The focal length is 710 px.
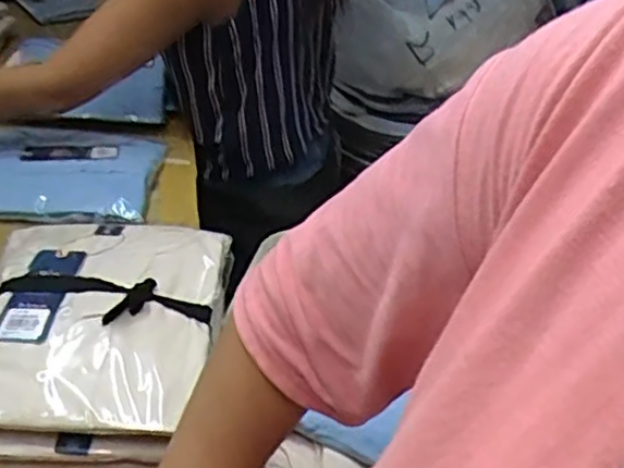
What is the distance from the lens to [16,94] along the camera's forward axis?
0.912m

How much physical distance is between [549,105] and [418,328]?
127 millimetres

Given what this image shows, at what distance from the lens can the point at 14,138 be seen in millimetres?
928

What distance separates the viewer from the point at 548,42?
25.1 cm

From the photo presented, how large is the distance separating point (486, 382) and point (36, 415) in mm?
389

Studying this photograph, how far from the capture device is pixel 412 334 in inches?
13.05

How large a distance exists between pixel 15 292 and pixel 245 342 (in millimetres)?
274

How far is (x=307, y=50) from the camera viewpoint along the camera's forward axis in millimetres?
1045

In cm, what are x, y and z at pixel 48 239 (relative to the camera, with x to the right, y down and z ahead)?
(-25.0, 0.6, 66.3)

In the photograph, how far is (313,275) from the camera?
0.379 meters

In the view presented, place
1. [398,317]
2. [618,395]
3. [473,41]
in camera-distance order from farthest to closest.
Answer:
1. [473,41]
2. [398,317]
3. [618,395]

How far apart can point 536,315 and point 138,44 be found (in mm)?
913

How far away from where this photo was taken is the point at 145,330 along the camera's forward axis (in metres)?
0.576

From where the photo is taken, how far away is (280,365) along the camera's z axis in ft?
1.324

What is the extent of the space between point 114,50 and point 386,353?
0.763 meters

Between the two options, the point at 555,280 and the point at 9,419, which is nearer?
the point at 555,280

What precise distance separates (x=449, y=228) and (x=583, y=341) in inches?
3.96

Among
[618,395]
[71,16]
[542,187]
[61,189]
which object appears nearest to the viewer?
[618,395]

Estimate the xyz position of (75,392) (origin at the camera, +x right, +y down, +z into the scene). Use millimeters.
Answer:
(-172, 115, 509)

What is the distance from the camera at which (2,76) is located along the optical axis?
86.4cm

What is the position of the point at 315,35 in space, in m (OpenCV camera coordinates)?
(0.005, -0.293, 1.052)

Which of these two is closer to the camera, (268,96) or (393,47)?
(268,96)

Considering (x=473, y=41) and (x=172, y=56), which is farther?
(x=473, y=41)
